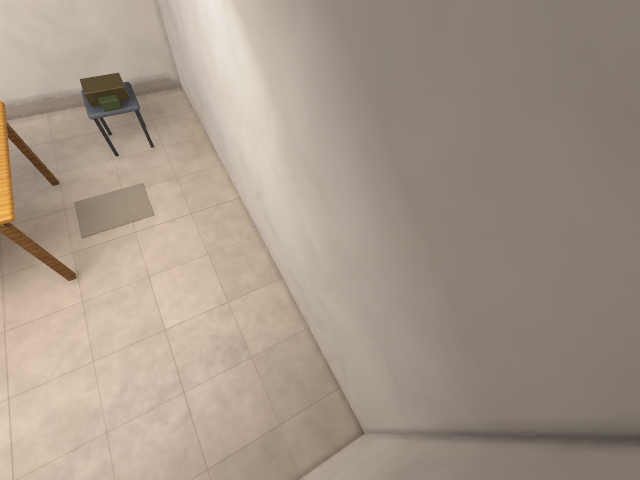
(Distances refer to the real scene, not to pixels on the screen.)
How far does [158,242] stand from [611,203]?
268.6cm

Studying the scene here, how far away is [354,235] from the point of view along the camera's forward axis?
1.038m

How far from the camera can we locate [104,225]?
250.0 cm

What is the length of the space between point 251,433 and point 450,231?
6.081 ft

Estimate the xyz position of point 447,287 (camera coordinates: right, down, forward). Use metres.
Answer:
(0.296, 0.110, 0.712)

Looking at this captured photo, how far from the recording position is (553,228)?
0.452 meters

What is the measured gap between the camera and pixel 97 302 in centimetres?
218.1

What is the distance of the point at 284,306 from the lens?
91.12 inches

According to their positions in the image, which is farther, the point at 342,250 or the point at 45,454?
the point at 45,454

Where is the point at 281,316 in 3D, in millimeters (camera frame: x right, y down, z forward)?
(-286, 568, 2272)

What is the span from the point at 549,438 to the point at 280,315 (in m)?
1.838

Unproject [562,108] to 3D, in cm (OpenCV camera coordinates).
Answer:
(30.7, -16.7, 38.8)

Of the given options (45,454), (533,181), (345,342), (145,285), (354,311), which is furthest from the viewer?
(145,285)

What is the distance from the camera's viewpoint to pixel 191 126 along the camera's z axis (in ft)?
10.627

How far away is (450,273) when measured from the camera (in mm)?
685

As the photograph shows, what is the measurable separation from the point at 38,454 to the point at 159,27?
3.581 metres

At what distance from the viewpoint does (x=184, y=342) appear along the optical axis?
2.103 m

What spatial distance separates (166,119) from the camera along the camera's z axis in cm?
325.4

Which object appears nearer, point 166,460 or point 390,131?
point 390,131

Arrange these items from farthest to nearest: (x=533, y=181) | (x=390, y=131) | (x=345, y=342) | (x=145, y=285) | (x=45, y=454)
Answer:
1. (x=145, y=285)
2. (x=45, y=454)
3. (x=345, y=342)
4. (x=390, y=131)
5. (x=533, y=181)

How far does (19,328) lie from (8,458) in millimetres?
762

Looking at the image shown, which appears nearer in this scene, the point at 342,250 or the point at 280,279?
the point at 342,250

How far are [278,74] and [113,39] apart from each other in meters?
2.931
